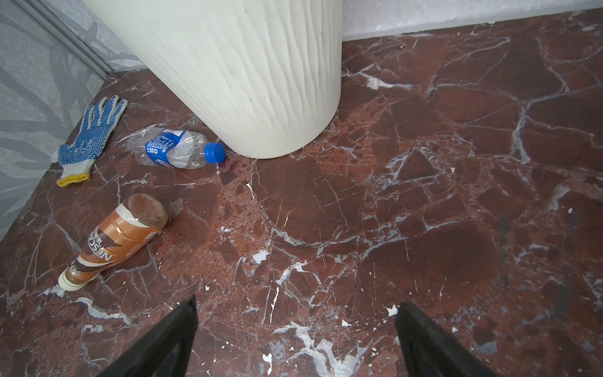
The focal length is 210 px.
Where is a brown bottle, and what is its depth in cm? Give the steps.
Location: (137, 220)
Endpoints: (96, 228), (123, 260)
Span in the image = sqrt((123 - 96)^2 + (260 - 228)^2) = 42 px
Physical span: about 5.2 cm
Distance = focal length * physical span / span in the image = 210 * 5.2 / 42 = 26.0 cm
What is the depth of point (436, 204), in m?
0.24
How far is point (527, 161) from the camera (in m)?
0.23
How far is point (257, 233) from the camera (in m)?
0.28
